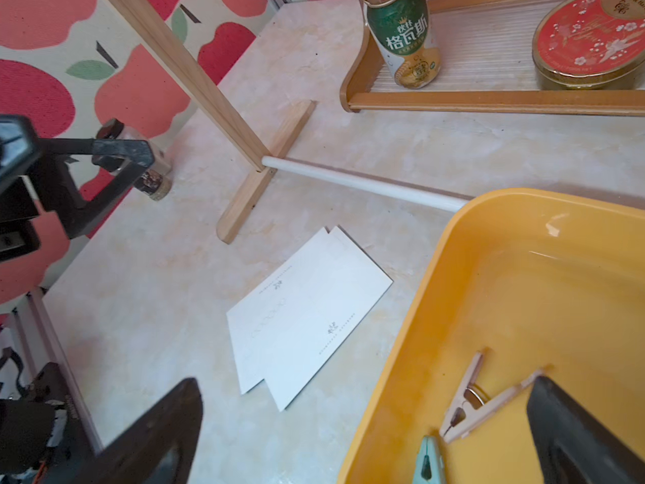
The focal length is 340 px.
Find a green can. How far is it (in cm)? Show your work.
Pixel: (397, 14)
Opposite edges: (373, 35), (428, 21)
Apparent size = sqrt((428 - 373)^2 + (35 - 21)^2) = 57 px
Real size ≈ 6.0 cm
Distance from the camera = focal length * real size / apparent size = 340 * 6.0 / 57 = 35.8 cm
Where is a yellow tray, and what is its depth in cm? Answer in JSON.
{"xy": [600, 289], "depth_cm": 24.1}
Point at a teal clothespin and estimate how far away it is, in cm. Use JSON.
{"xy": [428, 475], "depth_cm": 22.4}
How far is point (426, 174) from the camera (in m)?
0.363
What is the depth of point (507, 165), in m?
0.330
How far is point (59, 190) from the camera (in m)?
0.216
